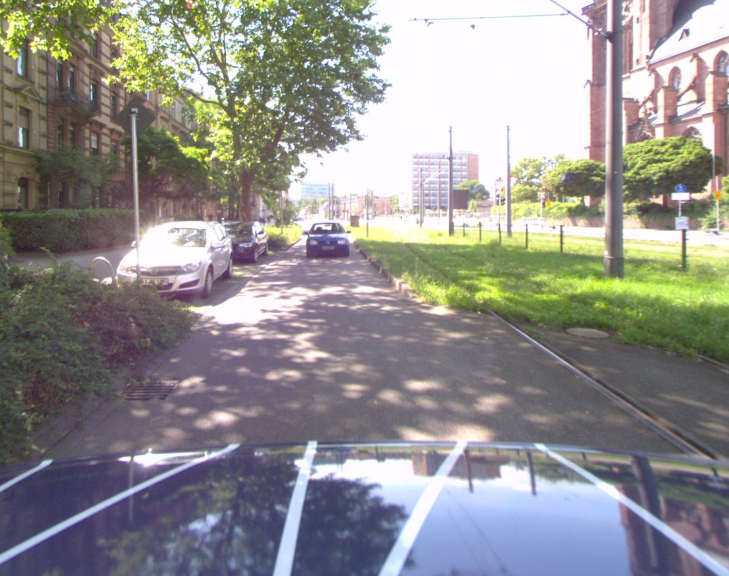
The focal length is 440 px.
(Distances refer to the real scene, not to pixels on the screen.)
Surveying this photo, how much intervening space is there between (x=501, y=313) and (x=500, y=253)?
11.7 m

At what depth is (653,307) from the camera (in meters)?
7.69

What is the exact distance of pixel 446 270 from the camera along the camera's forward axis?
502 inches

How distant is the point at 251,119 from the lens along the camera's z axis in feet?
55.0

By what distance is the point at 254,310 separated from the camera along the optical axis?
8053mm

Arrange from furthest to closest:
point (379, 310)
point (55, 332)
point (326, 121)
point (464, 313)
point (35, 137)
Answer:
point (35, 137), point (326, 121), point (379, 310), point (464, 313), point (55, 332)

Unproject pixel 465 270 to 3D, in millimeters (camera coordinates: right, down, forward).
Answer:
(2665, -546, 12774)

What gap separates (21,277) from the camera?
15.9 feet

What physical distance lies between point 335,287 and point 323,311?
2737 millimetres

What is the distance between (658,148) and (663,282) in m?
36.5

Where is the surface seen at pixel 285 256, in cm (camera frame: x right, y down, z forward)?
(-358, -138, 1906)

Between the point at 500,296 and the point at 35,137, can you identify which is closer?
the point at 500,296

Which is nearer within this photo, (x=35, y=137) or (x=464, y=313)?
(x=464, y=313)

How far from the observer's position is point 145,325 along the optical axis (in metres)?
5.09

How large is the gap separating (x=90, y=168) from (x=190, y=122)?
27672 millimetres

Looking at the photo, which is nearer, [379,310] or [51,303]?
[51,303]

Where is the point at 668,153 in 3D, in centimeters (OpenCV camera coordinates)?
(2527, -1159, 3945)

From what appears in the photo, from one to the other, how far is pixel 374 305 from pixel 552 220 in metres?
56.2

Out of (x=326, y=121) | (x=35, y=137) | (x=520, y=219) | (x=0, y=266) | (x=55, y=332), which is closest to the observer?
(x=55, y=332)

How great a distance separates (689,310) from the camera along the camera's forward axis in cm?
769

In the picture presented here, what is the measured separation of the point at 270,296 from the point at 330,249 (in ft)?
27.4

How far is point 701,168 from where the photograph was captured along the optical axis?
37672 millimetres

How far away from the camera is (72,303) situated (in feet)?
14.7
